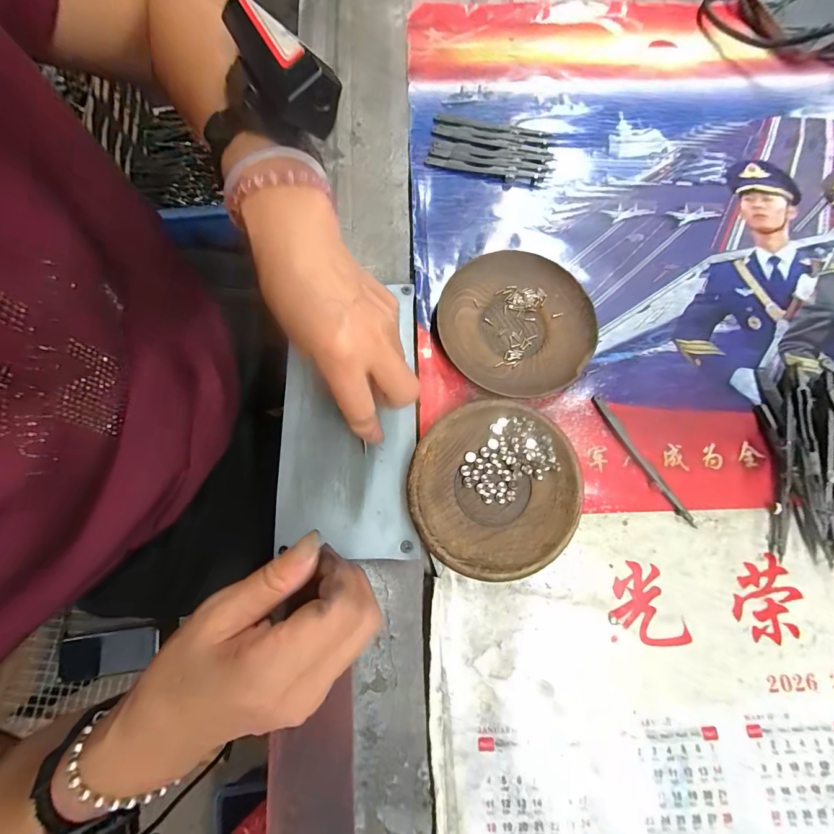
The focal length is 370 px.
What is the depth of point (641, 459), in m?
0.26
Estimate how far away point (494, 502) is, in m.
0.24
